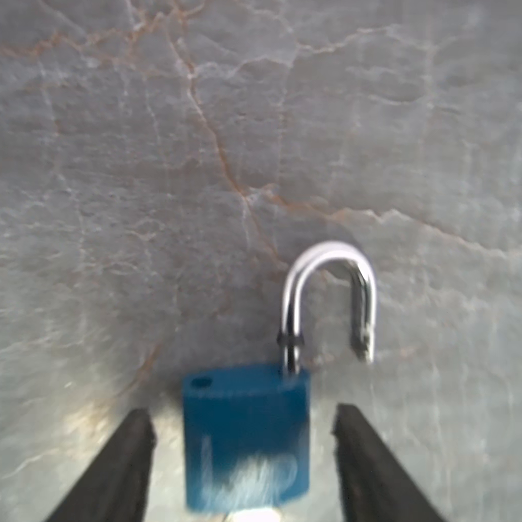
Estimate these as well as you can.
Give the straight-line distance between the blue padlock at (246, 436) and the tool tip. About 0.2 in.
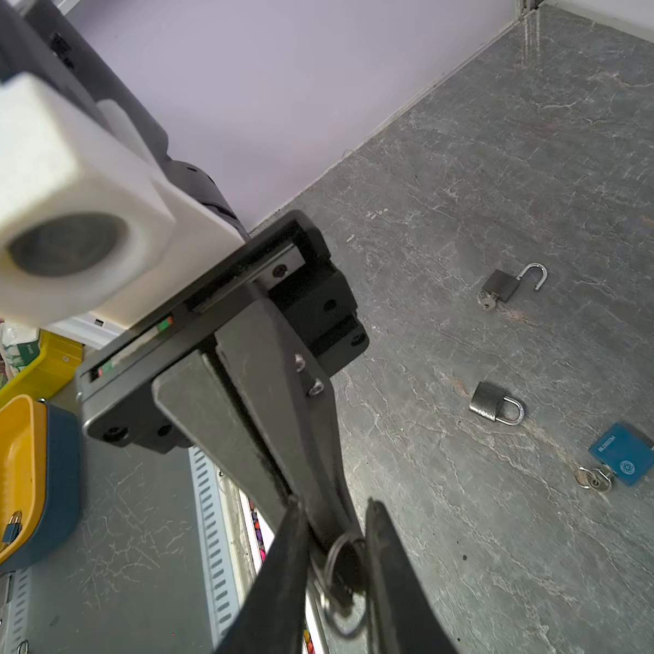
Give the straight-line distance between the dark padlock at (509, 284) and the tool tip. About 16.1 in.
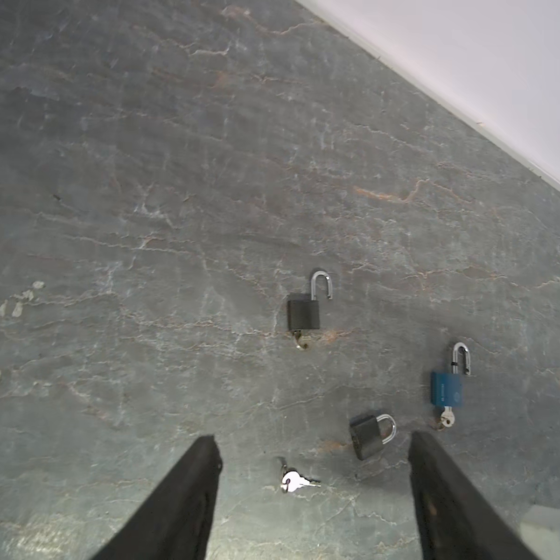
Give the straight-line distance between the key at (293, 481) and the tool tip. About 9.4 in.
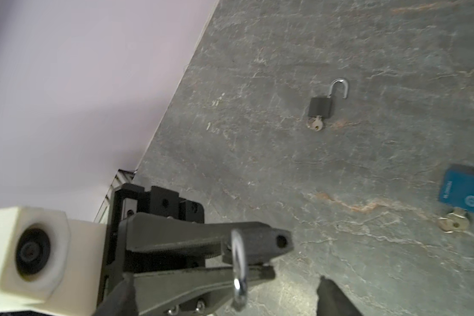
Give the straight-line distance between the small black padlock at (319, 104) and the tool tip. About 15.0 in.
